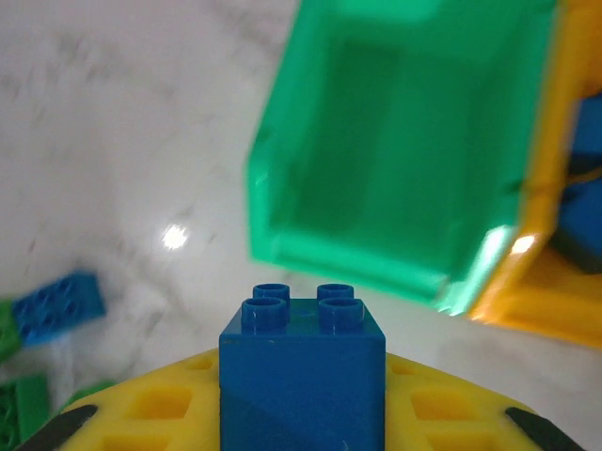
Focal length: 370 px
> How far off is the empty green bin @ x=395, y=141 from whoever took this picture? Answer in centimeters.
Approximately 24.3 cm.
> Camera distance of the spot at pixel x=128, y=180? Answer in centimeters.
Approximately 26.4 cm.
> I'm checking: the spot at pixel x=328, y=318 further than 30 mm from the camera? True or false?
True.
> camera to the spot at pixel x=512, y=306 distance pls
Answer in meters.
Approximately 0.178 m.
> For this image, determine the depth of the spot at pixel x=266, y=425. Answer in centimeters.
Approximately 6.8 cm.
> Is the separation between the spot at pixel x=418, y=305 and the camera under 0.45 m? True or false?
True.
